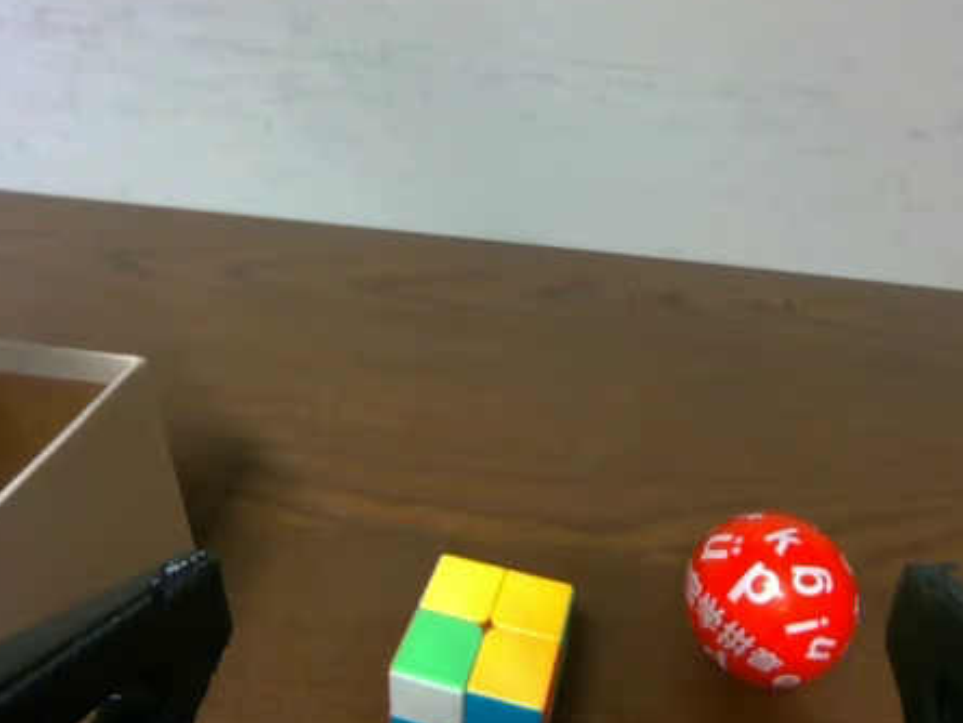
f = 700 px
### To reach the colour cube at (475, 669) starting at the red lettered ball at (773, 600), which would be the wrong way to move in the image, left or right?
Right.

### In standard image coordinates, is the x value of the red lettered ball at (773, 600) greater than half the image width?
Yes.

